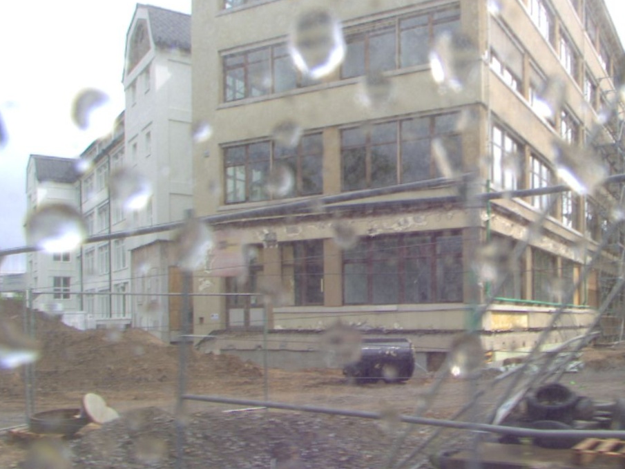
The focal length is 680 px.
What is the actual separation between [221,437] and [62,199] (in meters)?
80.7

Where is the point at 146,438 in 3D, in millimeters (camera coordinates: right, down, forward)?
(-1821, 2159, 7534)

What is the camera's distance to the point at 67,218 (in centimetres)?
8300

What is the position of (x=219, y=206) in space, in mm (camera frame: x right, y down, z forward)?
(-3888, -1088, 30063)

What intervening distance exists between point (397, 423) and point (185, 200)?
33.8 meters

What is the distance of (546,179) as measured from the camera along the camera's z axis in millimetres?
34102

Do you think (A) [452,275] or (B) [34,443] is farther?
(A) [452,275]

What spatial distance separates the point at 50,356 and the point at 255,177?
54.9 ft

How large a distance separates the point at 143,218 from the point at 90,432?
37.3m

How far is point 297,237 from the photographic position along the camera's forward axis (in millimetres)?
27668

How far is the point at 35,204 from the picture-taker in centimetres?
8449

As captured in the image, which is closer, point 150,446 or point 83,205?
point 150,446

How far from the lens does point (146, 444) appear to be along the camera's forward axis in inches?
291

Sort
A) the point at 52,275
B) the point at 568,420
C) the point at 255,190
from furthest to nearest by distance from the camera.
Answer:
the point at 52,275 > the point at 255,190 > the point at 568,420

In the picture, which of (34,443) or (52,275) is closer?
(34,443)

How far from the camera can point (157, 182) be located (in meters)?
42.0

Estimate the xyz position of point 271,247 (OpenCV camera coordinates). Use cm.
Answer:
(-164, 55, 2848)

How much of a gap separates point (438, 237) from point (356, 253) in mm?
4637

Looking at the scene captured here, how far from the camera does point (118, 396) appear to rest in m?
15.4

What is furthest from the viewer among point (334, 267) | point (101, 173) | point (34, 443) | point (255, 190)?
point (101, 173)

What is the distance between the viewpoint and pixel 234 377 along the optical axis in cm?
1929

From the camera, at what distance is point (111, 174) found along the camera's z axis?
67694mm

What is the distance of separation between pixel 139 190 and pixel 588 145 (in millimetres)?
44202
